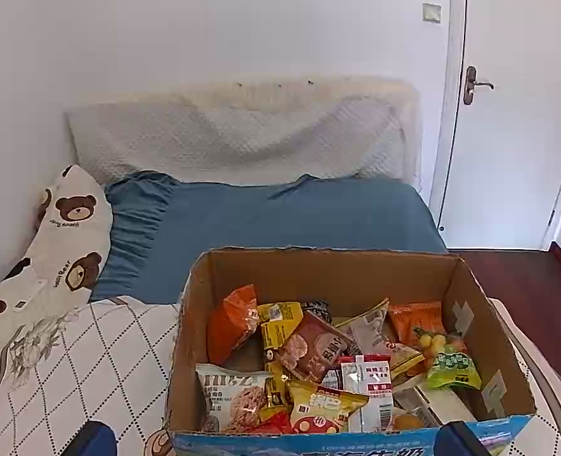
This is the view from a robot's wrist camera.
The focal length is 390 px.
| camera range to the surface at <454, 123> (meters) | 1.7 |
| Euclidean the surface at <502, 218>–the surface at <237, 363> (meters) | 2.0 |
| est. distance the surface at <490, 224> to the surface at <188, 336> (meters) | 2.0 |
